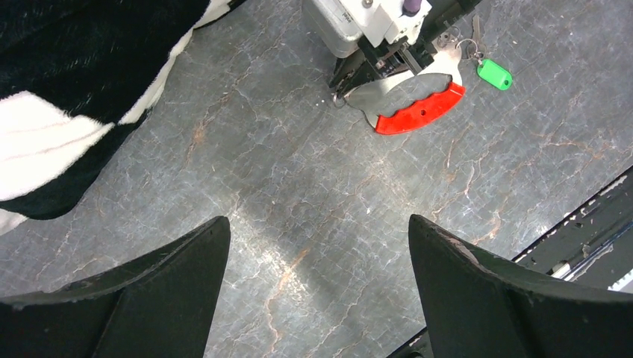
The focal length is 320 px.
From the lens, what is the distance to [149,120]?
32.2 centimetres

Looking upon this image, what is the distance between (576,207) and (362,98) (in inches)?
12.35

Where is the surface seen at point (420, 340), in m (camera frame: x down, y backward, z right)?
(0.193, -0.385, 0.119)

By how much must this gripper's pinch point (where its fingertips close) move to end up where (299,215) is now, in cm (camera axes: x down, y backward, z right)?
(2.0, -20.3, -2.2)

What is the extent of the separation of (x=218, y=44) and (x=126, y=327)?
315 millimetres

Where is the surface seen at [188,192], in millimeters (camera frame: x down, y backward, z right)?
(13, -332, -137)

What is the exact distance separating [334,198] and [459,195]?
5.95 inches

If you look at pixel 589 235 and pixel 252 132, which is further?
pixel 589 235

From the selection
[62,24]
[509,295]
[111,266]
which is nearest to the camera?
[509,295]

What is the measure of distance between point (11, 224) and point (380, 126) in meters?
0.37

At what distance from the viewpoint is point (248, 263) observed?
34.6 cm

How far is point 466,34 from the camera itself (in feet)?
1.22

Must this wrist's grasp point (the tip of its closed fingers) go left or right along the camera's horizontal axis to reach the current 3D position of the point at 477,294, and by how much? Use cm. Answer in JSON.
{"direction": "right", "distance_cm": 4.2}

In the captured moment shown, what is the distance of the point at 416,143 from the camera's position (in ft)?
1.21

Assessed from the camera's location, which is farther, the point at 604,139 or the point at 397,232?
the point at 604,139

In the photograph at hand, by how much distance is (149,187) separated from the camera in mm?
325

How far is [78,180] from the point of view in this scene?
261 mm

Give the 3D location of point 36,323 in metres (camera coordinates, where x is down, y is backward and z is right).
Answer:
(0.022, -0.049, -0.043)

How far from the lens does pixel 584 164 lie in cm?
40.8

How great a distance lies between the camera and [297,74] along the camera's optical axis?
34.3 centimetres

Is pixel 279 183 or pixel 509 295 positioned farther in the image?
pixel 279 183

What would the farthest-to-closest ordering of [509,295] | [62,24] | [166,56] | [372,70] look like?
[372,70]
[166,56]
[62,24]
[509,295]

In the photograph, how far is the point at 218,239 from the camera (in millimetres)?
132

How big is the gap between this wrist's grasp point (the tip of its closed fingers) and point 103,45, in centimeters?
17.2

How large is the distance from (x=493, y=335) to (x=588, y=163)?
1.486ft

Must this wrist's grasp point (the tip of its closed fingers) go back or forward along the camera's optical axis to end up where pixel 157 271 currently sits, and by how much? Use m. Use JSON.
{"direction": "back", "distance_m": 0.064}

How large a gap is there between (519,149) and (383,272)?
0.22 meters
